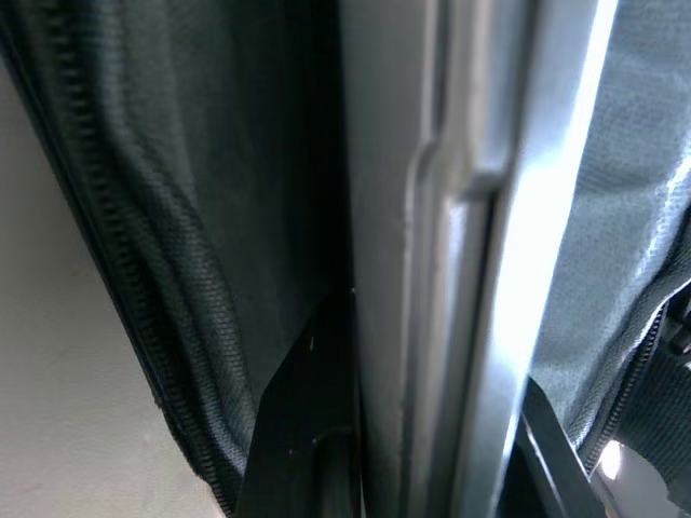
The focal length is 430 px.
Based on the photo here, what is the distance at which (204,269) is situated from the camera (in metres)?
0.071

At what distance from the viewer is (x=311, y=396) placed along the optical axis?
6.1cm

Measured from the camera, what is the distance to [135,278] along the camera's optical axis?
0.070m

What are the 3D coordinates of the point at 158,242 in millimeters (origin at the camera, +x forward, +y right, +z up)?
(68, -30, 3)

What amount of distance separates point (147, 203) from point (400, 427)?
0.050 m

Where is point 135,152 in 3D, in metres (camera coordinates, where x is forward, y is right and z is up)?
(0.062, -0.031, 0.016)

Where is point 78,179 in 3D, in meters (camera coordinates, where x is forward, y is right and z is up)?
(0.063, -0.040, 0.012)

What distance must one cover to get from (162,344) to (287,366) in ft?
0.085

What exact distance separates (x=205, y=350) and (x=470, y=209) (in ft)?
0.174

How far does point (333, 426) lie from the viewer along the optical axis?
0.058 meters

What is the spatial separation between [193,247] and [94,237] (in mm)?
16

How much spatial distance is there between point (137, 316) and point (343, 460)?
1.67 inches

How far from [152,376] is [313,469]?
0.133ft

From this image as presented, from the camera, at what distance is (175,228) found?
0.067m

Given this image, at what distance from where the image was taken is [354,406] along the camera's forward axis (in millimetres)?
60

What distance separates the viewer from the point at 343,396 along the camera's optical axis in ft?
0.200

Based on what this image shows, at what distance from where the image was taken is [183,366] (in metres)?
0.078

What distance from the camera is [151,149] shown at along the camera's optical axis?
0.063m
